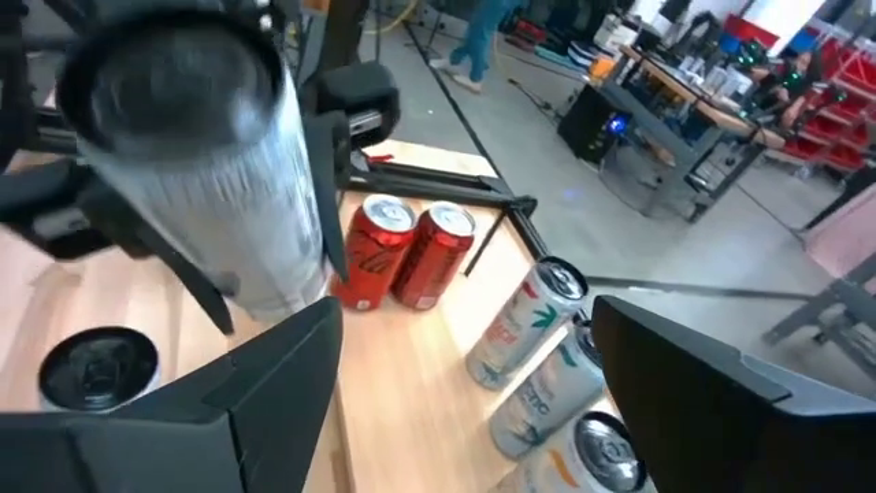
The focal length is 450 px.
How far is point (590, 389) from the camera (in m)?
0.352
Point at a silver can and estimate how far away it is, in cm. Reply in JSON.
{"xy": [585, 460], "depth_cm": 27.6}
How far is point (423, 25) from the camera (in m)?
4.562
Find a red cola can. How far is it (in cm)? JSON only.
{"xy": [445, 225], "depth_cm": 45.8}
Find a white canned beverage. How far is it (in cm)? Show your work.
Location: (545, 301)
Endpoints: (505, 304), (543, 341)
Size in the image = √((543 − 505)² + (341 − 304)²) = 53 px
True size ≈ 5.0 cm
Depth = focal length × true size / size in the image = 450 × 5.0 / 53 = 42.5 cm
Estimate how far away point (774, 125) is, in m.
3.129
